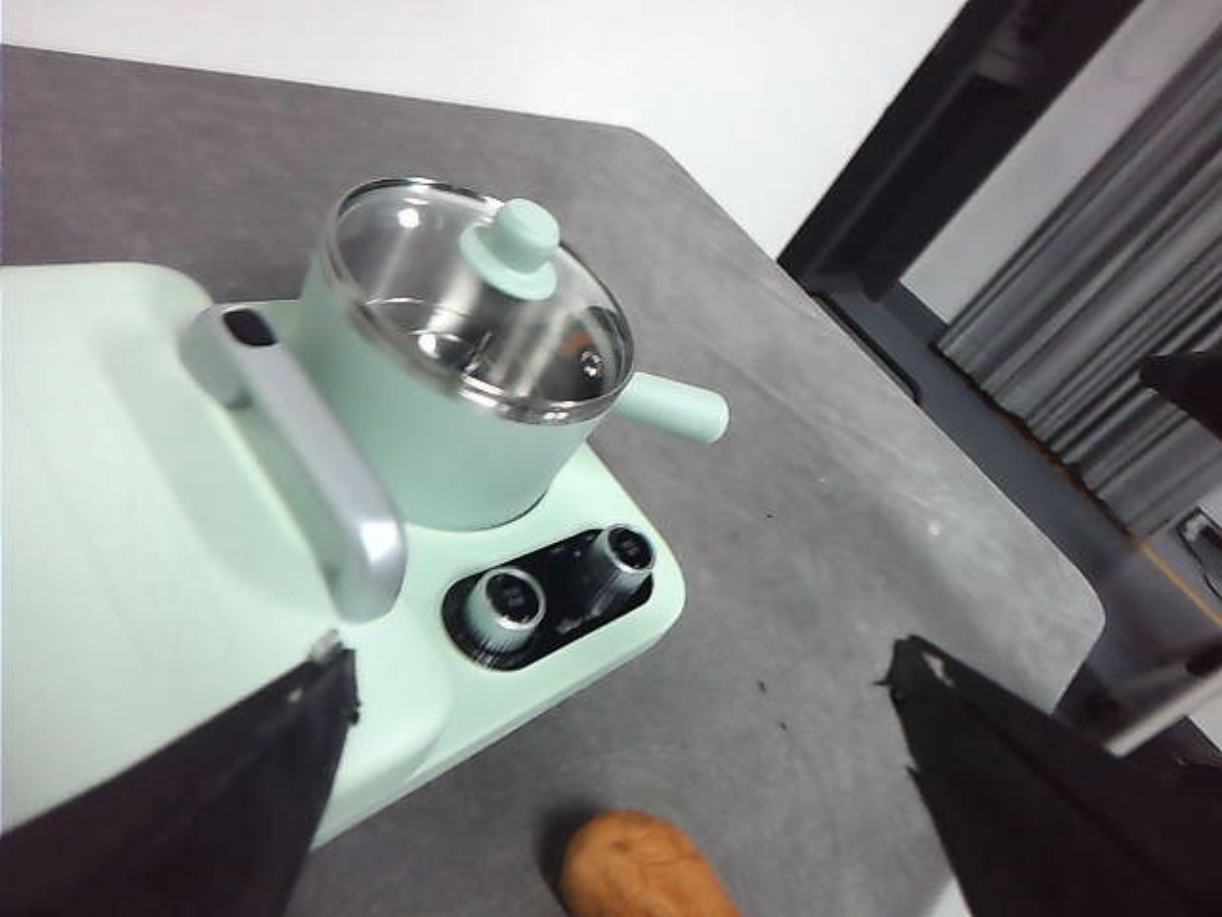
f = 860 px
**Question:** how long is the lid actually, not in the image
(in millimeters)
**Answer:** 152 mm.

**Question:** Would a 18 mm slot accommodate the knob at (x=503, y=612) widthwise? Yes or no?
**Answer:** No.

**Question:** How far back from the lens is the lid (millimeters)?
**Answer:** 402 mm.

